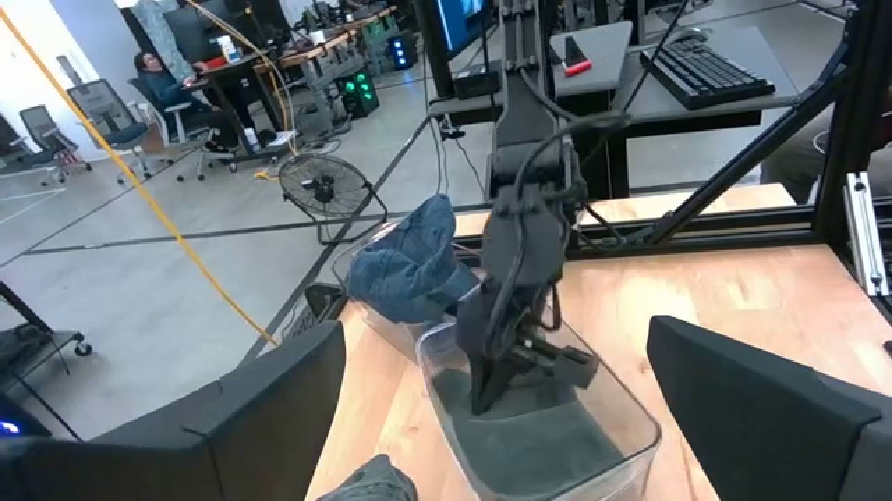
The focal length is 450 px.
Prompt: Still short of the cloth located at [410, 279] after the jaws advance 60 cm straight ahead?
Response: nope

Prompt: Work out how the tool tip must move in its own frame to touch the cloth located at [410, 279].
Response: Go 5.3 cm to the left, 13.3 cm down and 34.8 cm forward.

